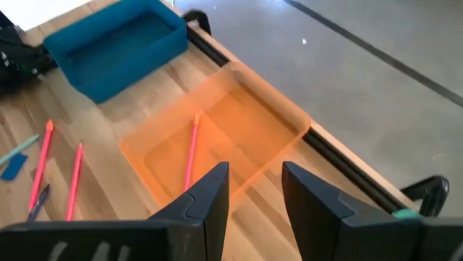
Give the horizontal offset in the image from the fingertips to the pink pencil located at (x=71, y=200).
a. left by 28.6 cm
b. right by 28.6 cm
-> a
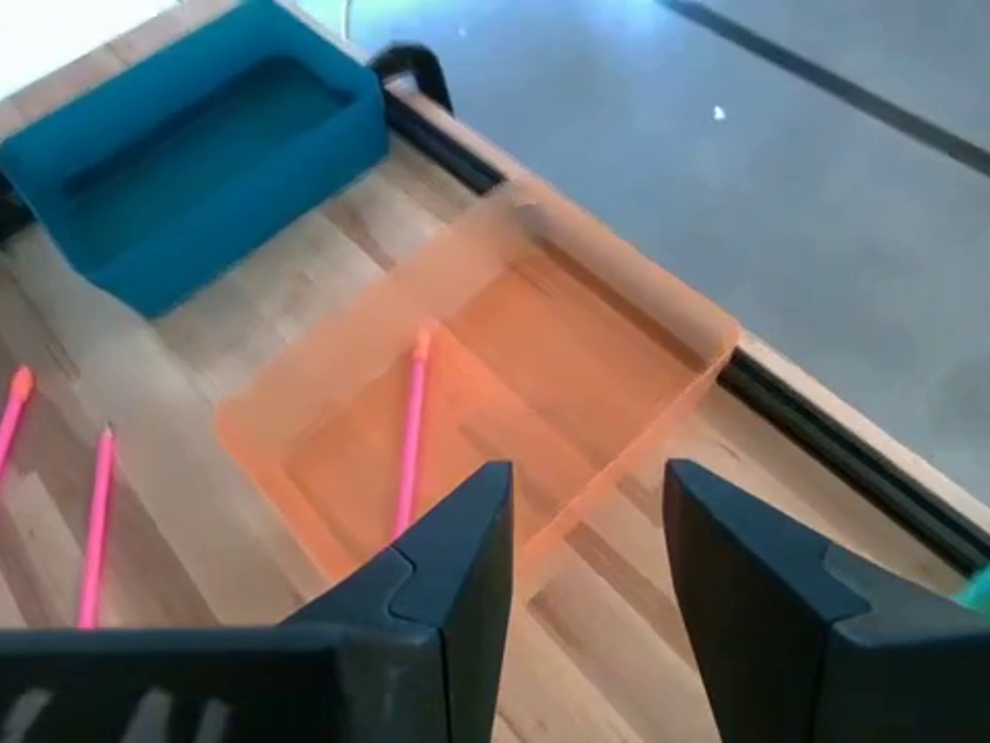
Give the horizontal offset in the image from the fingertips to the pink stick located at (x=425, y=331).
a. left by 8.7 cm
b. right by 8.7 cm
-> a
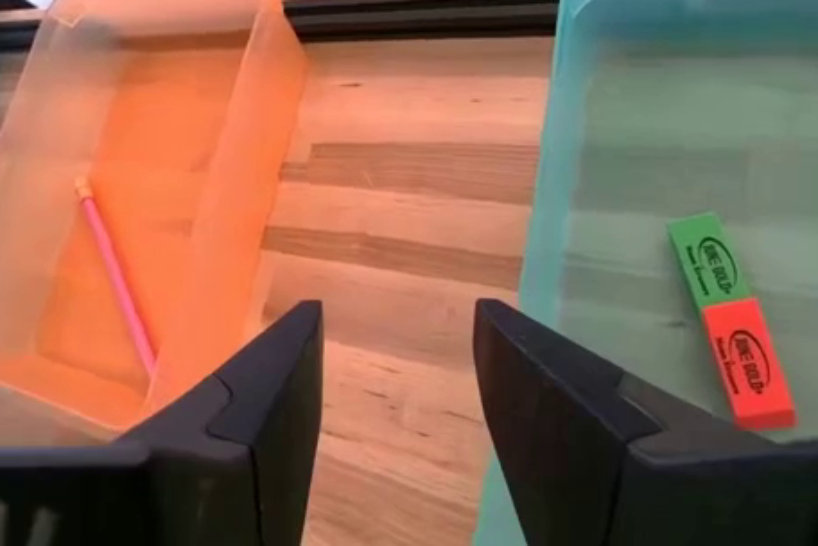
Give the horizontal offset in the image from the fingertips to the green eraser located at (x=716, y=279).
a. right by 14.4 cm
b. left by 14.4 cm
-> a
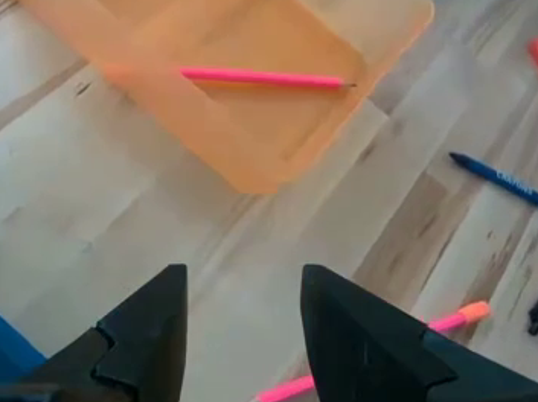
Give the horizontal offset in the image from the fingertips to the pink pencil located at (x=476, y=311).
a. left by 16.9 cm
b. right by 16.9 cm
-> b
